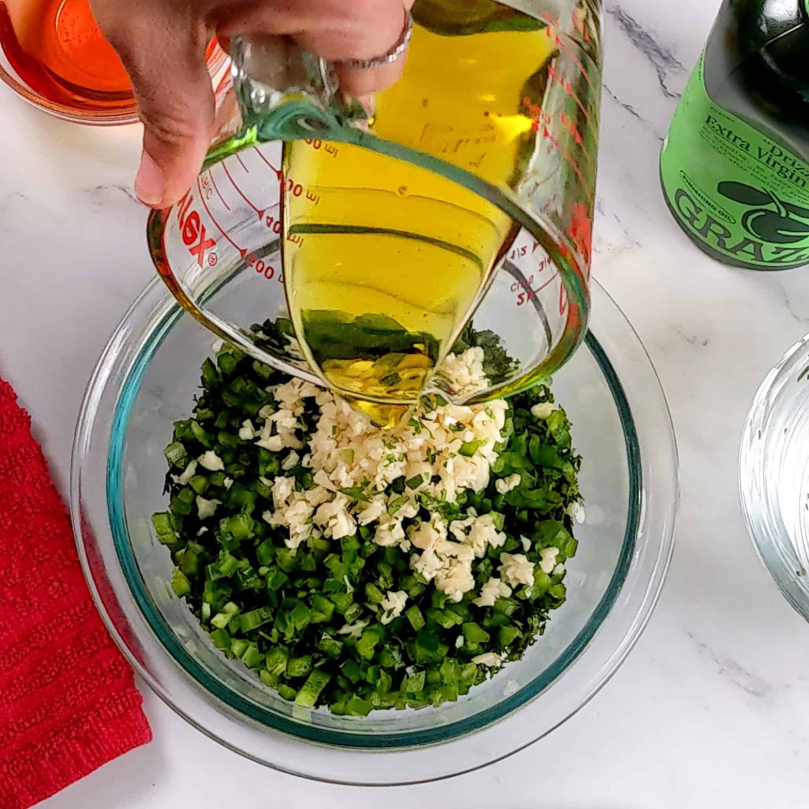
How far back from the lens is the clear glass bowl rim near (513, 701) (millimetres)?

460

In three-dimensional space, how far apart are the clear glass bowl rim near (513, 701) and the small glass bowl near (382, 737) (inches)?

1.8

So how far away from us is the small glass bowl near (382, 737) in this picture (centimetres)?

45.7

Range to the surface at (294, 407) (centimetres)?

46.1

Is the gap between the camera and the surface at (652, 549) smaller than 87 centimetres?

yes

